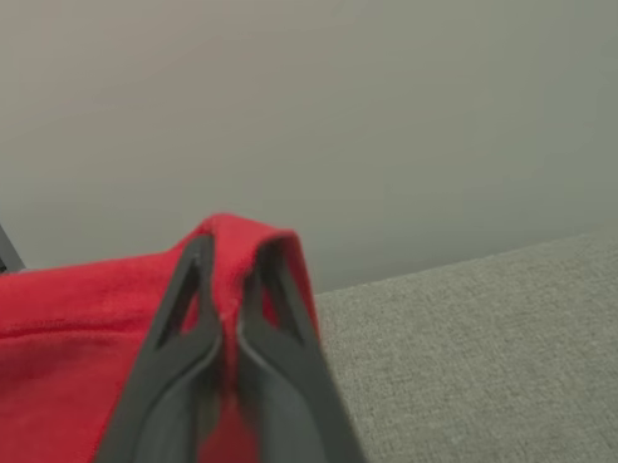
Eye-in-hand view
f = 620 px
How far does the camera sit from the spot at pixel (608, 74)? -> Around 46.6 cm.
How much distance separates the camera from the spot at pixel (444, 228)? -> 54.1 cm or so.
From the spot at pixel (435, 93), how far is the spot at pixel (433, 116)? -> The distance is about 1.9 cm.
